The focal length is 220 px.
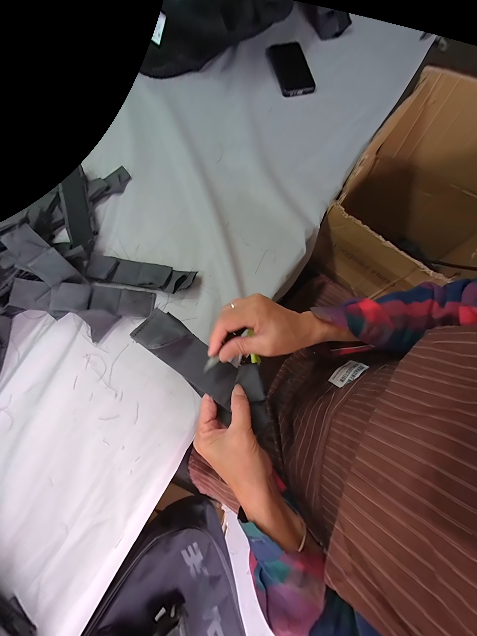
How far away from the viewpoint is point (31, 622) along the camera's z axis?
28.0 cm

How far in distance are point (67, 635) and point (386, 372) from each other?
528 millimetres

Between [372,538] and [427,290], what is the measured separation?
0.955 feet

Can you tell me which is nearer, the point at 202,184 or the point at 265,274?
the point at 265,274

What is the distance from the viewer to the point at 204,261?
0.404 m

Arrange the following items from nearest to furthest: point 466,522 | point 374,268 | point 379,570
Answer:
point 466,522, point 379,570, point 374,268

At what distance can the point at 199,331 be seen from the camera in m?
0.369

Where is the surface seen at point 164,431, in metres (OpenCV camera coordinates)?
(-0.111, 0.170, 0.337)

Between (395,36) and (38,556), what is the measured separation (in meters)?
1.046

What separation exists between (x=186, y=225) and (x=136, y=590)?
88.3 cm

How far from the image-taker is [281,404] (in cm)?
42.6

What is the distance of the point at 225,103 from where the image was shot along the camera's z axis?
0.485 metres

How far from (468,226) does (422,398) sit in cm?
106.3

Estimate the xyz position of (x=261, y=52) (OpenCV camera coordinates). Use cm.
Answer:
(5.4, -63.9, 54.1)

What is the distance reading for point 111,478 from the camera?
321mm

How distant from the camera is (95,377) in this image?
1.178 feet

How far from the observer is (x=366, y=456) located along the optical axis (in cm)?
20.0

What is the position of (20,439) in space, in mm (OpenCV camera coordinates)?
(-328, 184, 338)

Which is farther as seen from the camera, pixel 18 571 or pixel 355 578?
pixel 18 571

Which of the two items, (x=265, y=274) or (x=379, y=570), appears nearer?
(x=379, y=570)

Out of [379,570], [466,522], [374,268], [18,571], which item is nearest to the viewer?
[466,522]

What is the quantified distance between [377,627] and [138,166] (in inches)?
25.98

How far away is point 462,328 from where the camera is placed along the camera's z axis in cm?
21.1
